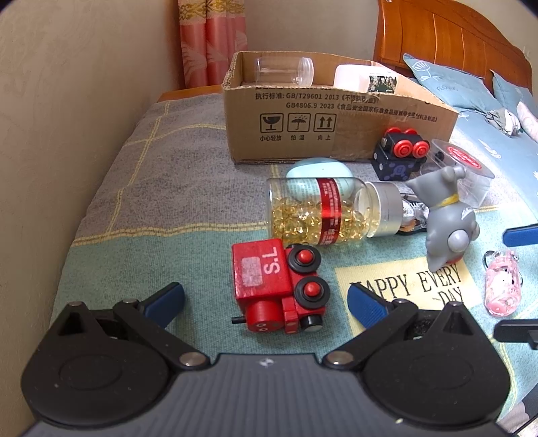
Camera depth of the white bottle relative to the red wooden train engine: farther.
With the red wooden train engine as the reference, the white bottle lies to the right in the picture.
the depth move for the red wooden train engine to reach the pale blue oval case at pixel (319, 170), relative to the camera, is farther
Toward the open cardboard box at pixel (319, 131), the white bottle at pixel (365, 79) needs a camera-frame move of 6.6 cm left, 8.4 cm down and 2.6 cm back.
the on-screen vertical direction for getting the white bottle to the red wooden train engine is down
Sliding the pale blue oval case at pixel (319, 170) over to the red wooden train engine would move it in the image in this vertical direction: down.
